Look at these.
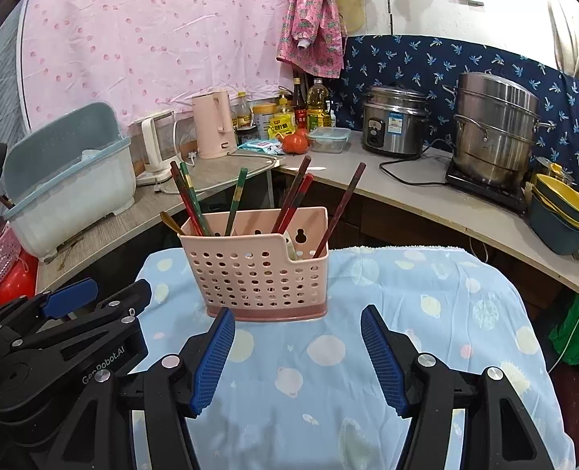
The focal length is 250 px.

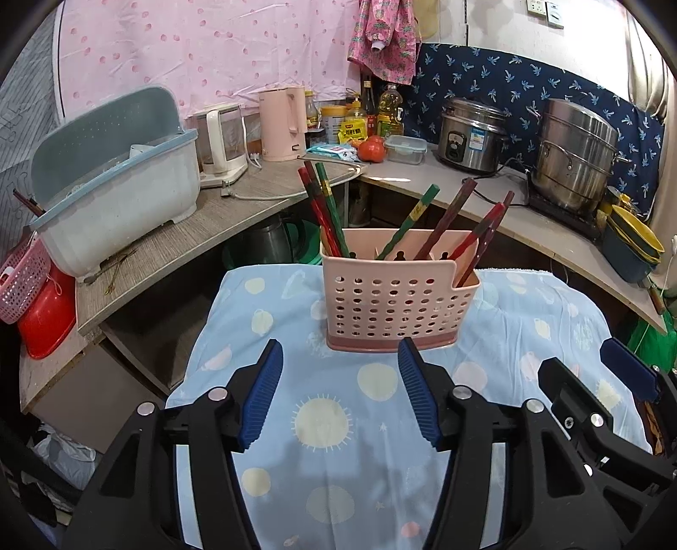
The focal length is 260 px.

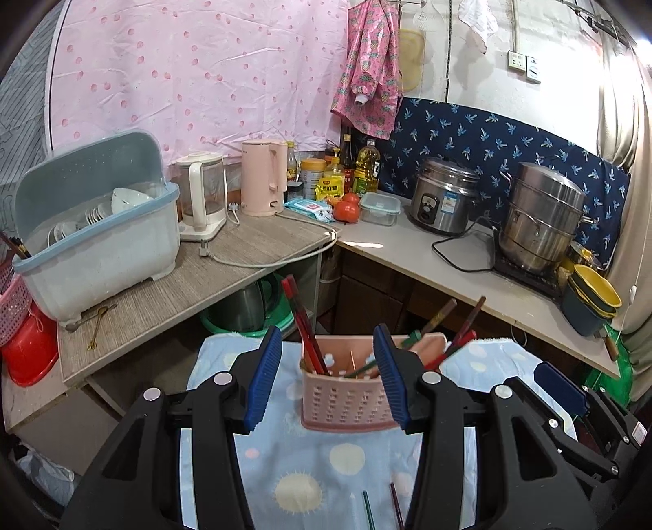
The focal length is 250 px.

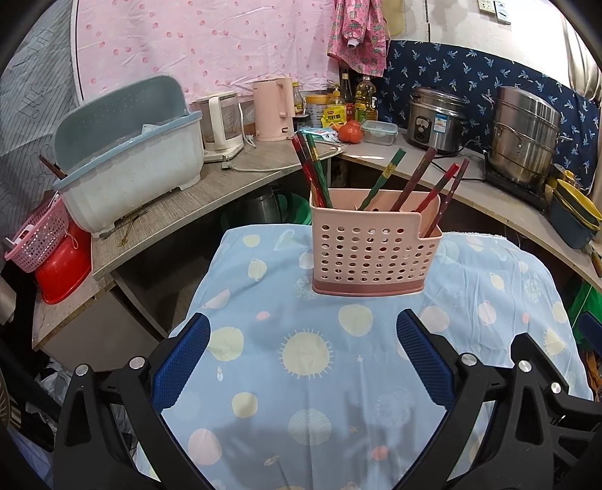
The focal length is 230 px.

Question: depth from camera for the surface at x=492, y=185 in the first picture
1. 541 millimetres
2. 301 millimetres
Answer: 1. 541 millimetres

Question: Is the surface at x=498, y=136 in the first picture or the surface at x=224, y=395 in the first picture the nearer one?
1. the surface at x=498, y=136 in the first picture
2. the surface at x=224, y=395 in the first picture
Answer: 2. the surface at x=224, y=395 in the first picture

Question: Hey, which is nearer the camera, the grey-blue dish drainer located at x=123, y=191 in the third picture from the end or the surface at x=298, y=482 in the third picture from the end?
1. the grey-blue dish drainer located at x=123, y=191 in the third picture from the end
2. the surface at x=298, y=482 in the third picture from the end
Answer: 2. the surface at x=298, y=482 in the third picture from the end

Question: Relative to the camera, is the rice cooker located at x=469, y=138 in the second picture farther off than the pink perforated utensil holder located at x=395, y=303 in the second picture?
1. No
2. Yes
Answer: 2. Yes

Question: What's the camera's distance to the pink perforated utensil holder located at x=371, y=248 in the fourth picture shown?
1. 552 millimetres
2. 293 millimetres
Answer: 2. 293 millimetres

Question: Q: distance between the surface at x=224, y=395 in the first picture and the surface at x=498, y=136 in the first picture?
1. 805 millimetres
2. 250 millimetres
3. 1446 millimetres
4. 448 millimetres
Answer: 1. 805 millimetres

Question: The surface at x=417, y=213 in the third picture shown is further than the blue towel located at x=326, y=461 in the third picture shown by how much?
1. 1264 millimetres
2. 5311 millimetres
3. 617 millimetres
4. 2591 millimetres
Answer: 3. 617 millimetres

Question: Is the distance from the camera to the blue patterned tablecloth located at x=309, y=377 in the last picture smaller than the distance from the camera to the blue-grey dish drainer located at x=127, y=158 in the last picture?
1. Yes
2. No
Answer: 1. Yes

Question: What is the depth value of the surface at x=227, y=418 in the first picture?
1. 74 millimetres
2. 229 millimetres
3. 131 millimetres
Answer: 2. 229 millimetres

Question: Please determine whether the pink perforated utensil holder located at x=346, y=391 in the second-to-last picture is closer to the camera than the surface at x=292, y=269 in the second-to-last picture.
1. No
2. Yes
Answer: 2. Yes

